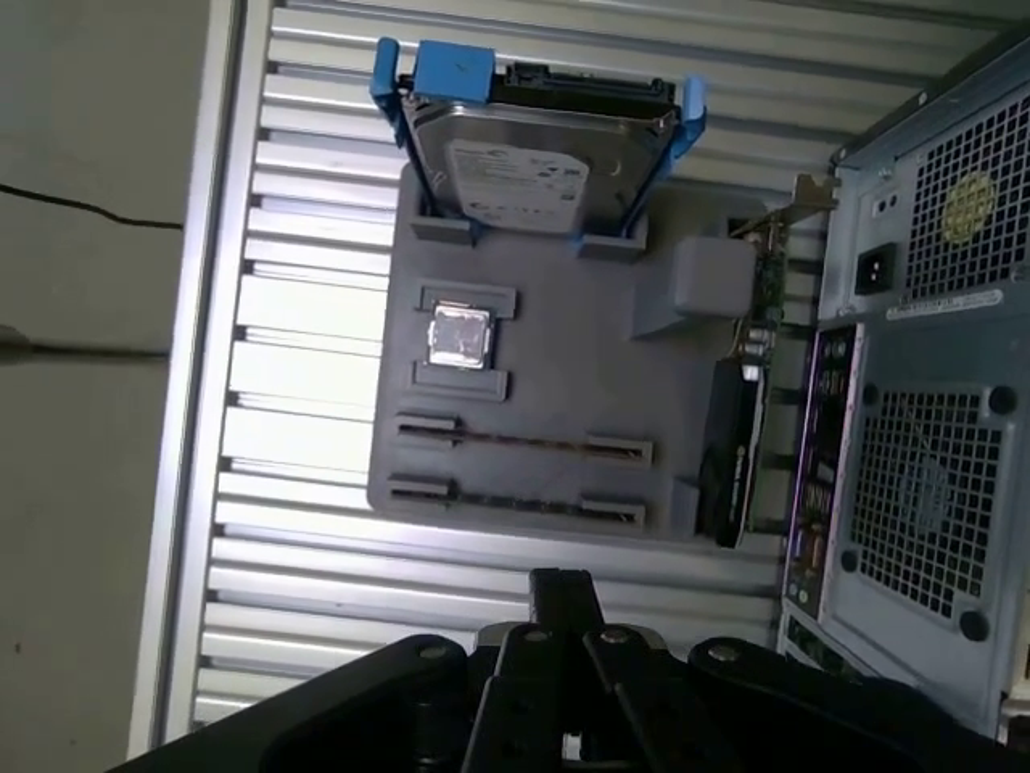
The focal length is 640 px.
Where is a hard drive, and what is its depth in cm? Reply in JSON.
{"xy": [535, 148], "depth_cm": 25.0}
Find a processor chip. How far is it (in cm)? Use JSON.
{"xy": [459, 329], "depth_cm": 35.9}
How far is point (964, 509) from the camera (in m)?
0.238
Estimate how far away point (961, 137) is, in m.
0.286
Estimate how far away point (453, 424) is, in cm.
35.0
